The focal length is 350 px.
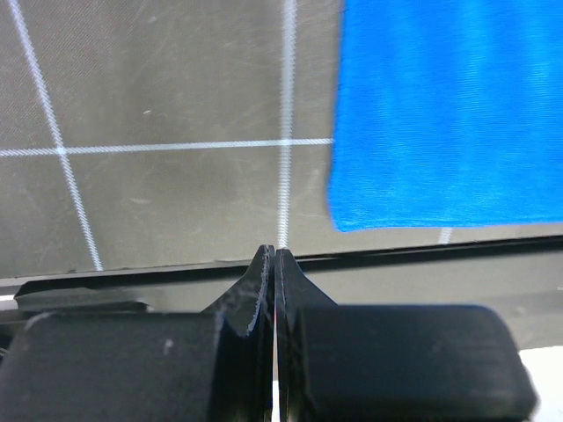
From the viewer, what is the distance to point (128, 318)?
0.03 meters

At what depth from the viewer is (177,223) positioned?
18.6 cm

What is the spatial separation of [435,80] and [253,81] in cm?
8.7

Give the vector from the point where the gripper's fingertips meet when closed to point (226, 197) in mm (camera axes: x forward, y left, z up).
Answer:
(33, 26, 26)

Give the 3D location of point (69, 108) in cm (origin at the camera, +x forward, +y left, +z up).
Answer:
(14.9, 9.3, 4.5)

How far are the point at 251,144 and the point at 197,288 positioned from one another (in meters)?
0.10

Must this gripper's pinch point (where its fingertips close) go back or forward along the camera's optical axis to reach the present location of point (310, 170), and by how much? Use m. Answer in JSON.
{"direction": "forward", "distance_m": 0.031}

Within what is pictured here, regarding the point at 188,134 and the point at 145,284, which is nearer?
the point at 188,134

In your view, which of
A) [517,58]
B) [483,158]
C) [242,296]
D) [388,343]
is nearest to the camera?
[388,343]

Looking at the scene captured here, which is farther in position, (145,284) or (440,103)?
(145,284)

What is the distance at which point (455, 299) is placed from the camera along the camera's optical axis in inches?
9.66

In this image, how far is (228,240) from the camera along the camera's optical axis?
7.71 inches

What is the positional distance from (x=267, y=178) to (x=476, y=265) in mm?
158

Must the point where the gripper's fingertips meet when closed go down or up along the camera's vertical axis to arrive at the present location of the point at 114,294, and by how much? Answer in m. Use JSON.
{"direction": "down", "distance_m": 0.030}

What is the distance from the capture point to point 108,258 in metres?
0.19

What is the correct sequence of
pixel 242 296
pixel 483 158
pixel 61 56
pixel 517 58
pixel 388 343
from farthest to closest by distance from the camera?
pixel 483 158
pixel 517 58
pixel 61 56
pixel 242 296
pixel 388 343

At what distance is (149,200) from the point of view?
0.579ft

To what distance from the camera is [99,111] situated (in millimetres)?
151

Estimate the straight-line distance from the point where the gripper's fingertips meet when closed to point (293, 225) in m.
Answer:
0.05

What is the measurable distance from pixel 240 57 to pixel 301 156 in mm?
55

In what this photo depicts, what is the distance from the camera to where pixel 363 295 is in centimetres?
23.0

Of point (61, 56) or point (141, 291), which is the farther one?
point (141, 291)

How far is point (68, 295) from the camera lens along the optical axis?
19.8cm

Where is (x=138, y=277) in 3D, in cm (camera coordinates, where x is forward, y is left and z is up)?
(20.1, 8.4, -3.8)

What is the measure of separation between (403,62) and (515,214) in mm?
126

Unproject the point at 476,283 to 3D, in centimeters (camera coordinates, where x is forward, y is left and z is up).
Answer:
(24.1, -13.6, -5.0)

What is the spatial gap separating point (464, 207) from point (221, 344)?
0.20m
